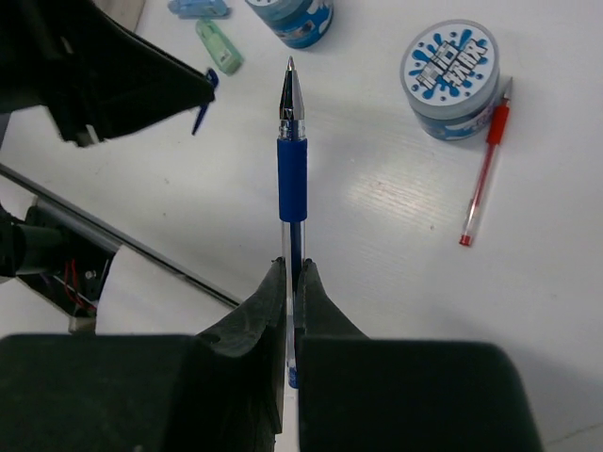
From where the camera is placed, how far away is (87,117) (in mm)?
213

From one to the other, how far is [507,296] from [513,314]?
0.01m

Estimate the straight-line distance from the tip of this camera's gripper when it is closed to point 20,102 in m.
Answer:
0.18

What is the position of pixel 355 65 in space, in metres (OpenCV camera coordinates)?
(0.044, -0.151, 0.351)

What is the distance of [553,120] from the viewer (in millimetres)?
277

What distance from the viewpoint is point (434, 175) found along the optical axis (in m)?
0.31

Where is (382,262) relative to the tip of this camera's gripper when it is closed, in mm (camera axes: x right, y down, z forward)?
(70, 15, 174)

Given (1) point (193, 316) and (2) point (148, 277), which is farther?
(2) point (148, 277)

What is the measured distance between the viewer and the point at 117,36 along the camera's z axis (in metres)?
0.21

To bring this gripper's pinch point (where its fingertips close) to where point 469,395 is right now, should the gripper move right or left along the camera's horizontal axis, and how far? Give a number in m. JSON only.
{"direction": "right", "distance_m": 0.019}

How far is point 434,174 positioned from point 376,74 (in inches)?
4.35

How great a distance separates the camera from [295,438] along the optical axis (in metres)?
0.07

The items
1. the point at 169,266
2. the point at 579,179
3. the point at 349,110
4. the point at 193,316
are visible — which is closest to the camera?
the point at 579,179

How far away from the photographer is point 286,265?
141 mm

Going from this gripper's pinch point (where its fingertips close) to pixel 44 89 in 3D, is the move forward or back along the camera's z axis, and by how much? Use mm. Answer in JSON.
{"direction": "forward", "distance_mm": 42}

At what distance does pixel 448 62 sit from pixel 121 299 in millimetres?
432

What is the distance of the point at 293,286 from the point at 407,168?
229 mm

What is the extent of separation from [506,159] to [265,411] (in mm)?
289

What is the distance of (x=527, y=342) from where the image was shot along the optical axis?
27.2cm

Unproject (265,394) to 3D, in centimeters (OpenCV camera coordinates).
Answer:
(-0.8, 2.9, 6.2)

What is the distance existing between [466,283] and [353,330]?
0.24 metres

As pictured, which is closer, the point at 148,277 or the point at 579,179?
the point at 579,179

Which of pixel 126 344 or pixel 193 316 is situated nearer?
pixel 126 344

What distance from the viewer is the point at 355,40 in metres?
0.35

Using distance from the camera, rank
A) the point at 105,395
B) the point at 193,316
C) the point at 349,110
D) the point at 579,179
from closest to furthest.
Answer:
1. the point at 105,395
2. the point at 579,179
3. the point at 349,110
4. the point at 193,316

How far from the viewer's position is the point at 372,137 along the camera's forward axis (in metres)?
0.34

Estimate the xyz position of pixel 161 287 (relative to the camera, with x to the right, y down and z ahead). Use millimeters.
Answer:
(-170, 74, 424)
